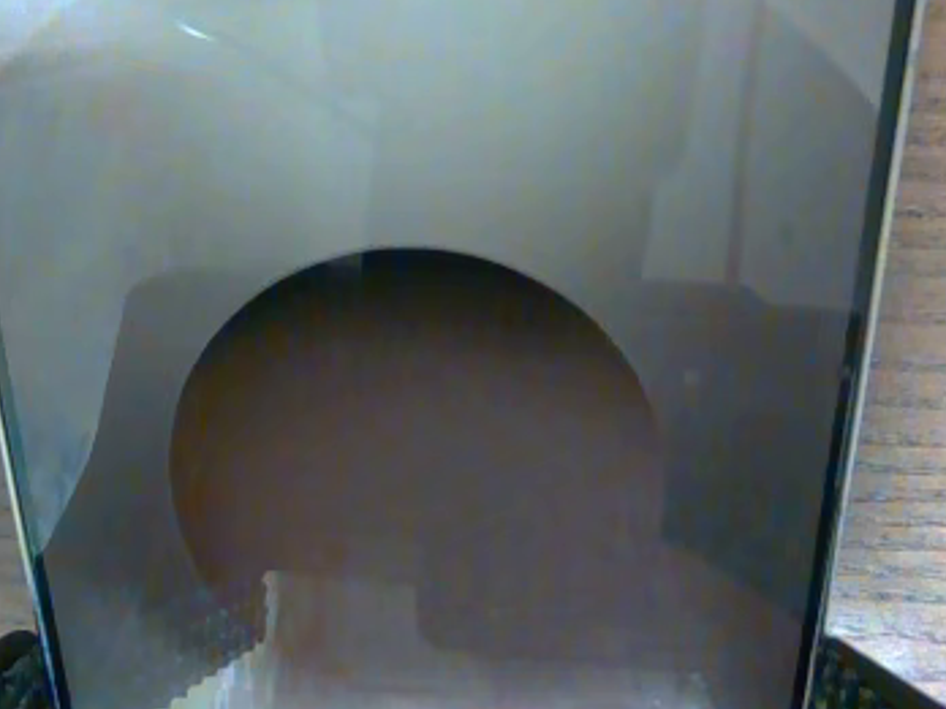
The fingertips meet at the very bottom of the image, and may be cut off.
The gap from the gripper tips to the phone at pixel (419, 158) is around 5.6 centimetres.
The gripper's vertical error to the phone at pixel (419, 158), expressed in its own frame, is 5.5 centimetres up.
